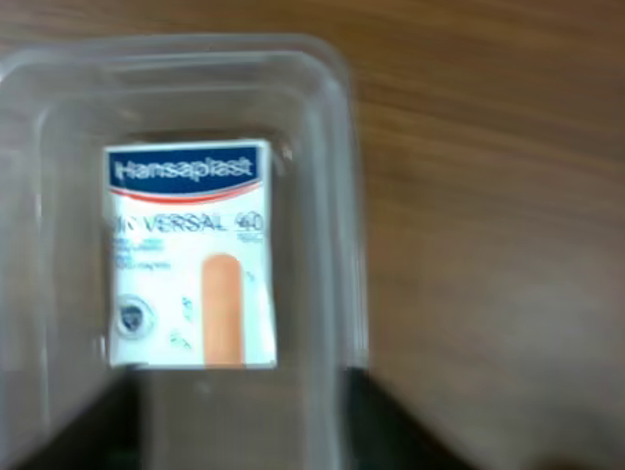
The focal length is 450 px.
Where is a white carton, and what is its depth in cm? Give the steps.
Pixel: (186, 195)
Opposite edges: (185, 144), (193, 365)
Span in pixels = sqrt((193 - 185)**2 + (365 - 144)**2) = 221 px
Real span ~ 10.4 cm
Depth = focal length * real span / span in pixels = 450 * 10.4 / 221 = 21.2 cm
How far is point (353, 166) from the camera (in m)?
0.261
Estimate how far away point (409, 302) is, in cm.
26.2
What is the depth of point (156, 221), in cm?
20.8
